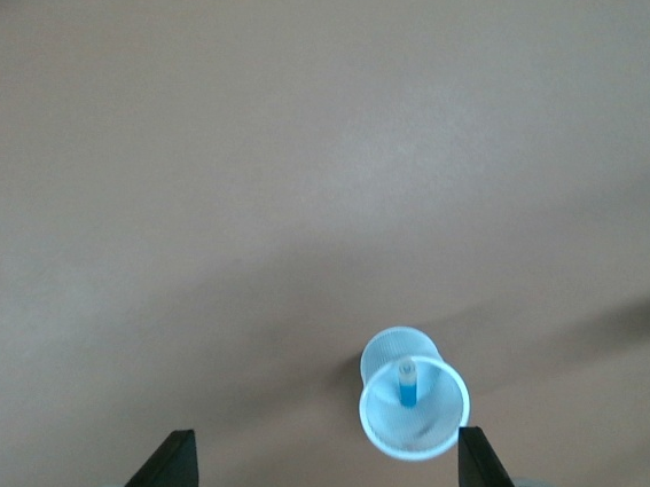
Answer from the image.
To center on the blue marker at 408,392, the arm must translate right.
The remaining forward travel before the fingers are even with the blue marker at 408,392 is 0.27 metres.
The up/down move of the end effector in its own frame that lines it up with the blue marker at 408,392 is 0.09 metres down.
